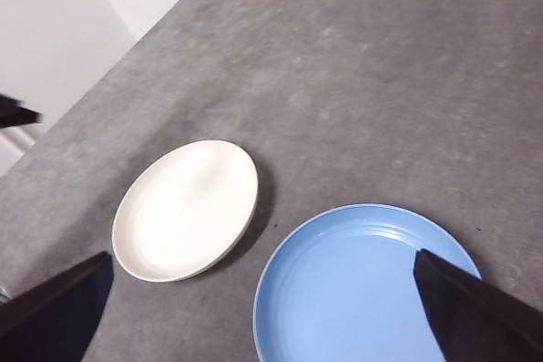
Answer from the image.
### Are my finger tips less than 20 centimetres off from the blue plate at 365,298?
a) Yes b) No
b) No

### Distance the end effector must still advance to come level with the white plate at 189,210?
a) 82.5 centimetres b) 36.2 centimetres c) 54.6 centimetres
b) 36.2 centimetres

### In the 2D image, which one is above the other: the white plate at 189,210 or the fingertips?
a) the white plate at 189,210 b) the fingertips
a) the white plate at 189,210

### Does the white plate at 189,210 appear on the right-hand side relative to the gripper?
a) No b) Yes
a) No

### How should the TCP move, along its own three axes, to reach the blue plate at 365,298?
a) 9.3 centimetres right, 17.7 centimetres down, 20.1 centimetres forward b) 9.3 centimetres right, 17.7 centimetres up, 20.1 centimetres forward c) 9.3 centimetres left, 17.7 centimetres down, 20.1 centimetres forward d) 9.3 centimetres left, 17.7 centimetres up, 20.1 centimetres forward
a) 9.3 centimetres right, 17.7 centimetres down, 20.1 centimetres forward

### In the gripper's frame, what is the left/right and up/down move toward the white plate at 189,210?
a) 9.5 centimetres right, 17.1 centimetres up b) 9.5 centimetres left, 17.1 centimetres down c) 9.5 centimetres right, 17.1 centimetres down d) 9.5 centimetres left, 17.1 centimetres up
b) 9.5 centimetres left, 17.1 centimetres down

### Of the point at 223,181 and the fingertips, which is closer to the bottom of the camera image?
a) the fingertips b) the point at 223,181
a) the fingertips

